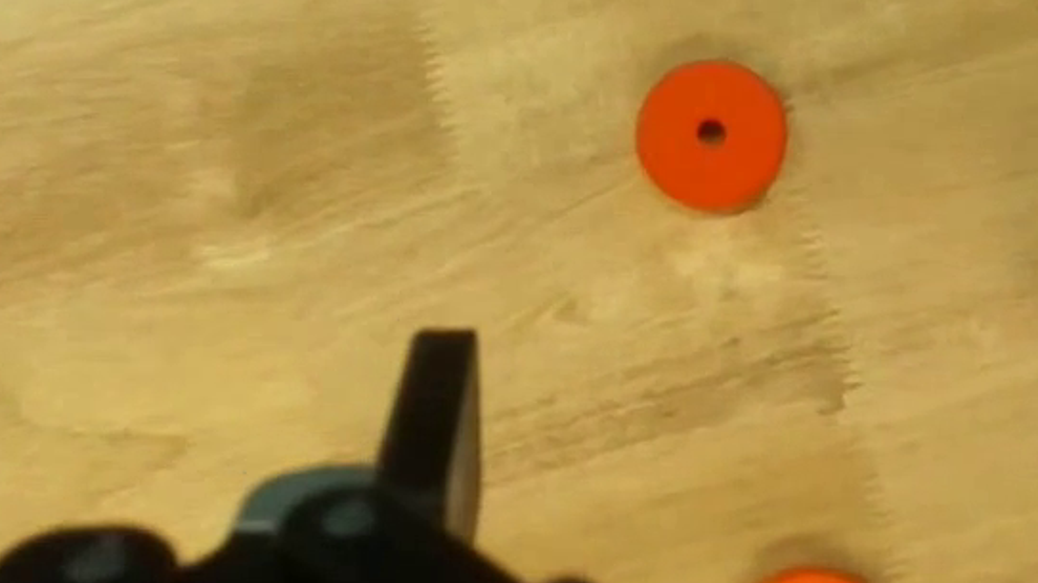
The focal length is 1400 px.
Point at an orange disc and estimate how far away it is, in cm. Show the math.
Pixel: (713, 115)
Edge pixels: (637, 137), (786, 137)
Size in pixels = 786 - 637 = 149 px
True size ≈ 3.7 cm
Depth = focal length · true size / size in pixels = 1400 · 3.7 / 149 = 34.8 cm
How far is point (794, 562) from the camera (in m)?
0.350
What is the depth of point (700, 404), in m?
0.353
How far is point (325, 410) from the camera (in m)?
0.356
